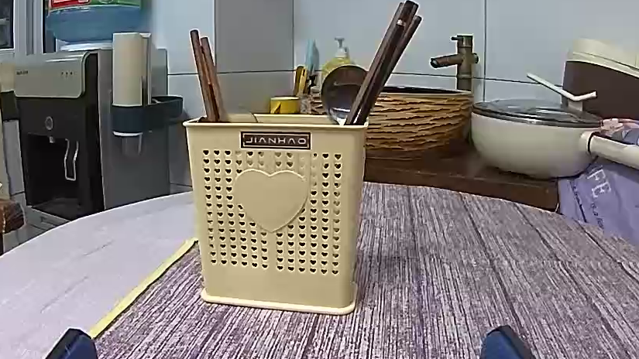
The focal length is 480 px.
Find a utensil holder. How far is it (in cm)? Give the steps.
Position in the image: (277, 183)
Endpoints: (195, 208), (359, 216)
Span in the image = sqrt((359 - 195)**2 + (216 - 208)**2) = 164 px
Real span ~ 13.1 cm
Depth = focal length * real span / span in the image = 480 * 13.1 / 164 = 38.3 cm
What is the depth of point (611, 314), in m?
0.342
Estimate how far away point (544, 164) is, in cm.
79.2
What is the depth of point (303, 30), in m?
1.433
